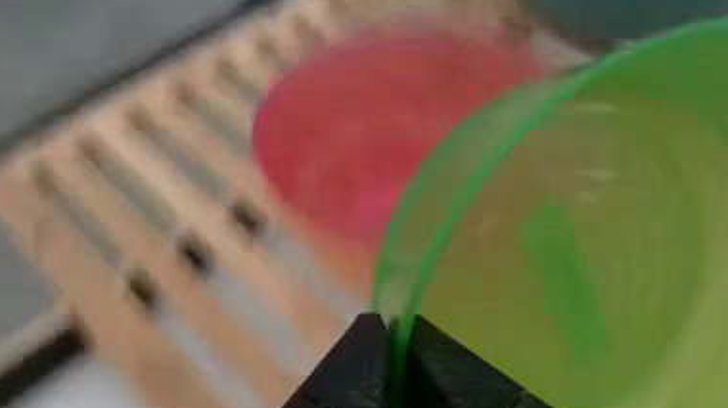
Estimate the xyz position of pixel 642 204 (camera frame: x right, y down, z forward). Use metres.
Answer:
(0.065, 0.000, 0.147)

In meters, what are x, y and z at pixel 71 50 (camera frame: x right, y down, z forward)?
(-0.957, -0.500, 2.002)

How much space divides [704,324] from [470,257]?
62 mm

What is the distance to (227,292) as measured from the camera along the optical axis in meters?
0.25

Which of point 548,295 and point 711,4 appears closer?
point 548,295

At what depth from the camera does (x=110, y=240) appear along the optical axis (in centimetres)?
26.1

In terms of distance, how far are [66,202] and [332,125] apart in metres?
0.13

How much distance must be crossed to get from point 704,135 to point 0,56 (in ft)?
7.52

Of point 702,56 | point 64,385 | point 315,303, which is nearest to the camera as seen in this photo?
point 702,56

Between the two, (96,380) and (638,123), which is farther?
(96,380)

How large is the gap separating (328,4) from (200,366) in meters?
0.23

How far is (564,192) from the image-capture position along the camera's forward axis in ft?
0.47

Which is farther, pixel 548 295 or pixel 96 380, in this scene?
pixel 96 380

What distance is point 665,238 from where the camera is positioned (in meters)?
0.15

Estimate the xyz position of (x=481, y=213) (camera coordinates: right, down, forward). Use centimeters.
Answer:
(2.6, 0.2, 14.0)

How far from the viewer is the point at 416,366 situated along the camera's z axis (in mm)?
86

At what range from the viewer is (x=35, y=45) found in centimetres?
202.7

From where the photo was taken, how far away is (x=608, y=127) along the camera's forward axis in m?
0.14

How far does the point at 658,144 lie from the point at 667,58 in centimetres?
2.2

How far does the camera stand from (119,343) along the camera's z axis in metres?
0.23

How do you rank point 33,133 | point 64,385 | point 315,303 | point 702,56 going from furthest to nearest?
point 33,133 → point 64,385 → point 315,303 → point 702,56

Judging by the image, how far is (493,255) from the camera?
0.14 metres

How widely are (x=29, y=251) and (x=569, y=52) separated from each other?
28.2 centimetres
